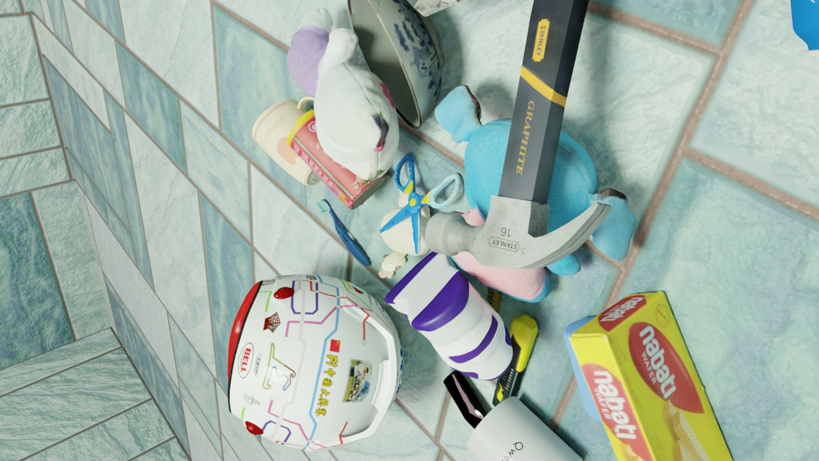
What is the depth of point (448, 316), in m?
0.603
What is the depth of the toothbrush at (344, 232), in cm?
87.0
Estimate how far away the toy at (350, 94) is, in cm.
65.5
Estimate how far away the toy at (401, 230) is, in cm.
71.5
